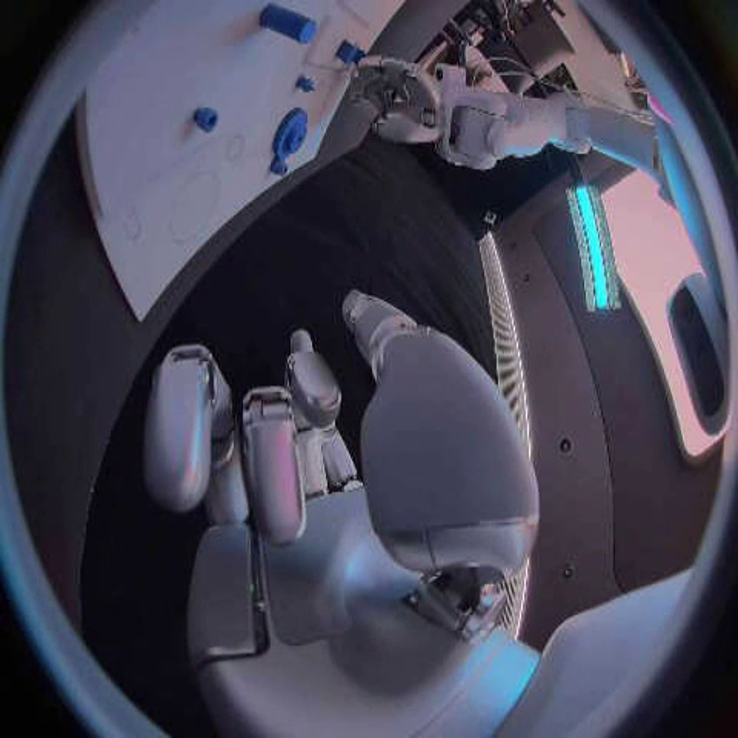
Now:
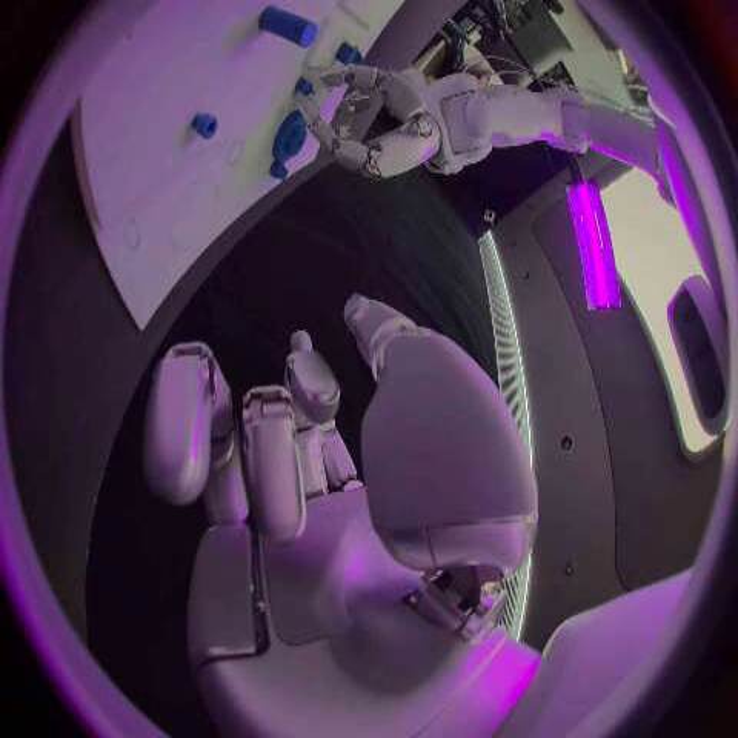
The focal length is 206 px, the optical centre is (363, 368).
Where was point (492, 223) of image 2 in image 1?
[493, 225]
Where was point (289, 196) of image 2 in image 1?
[290, 193]
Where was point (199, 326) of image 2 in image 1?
[199, 321]
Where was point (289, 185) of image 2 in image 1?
[290, 182]
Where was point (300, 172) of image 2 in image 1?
[300, 170]
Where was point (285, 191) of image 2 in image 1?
[285, 188]
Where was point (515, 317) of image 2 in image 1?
[515, 319]
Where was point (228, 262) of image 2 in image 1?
[228, 257]
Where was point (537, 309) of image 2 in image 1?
[537, 311]
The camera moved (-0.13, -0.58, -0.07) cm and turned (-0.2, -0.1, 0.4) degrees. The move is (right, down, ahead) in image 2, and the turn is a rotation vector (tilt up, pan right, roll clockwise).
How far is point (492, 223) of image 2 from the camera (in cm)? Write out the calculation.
In image 1: (493, 225)
Lens distortion: too large to triangulate
Estimated depth ≈ 259.8 cm
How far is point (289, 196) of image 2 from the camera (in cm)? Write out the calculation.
In image 1: (290, 193)
Lens distortion: too large to triangulate
Estimated depth ≈ 36.2 cm
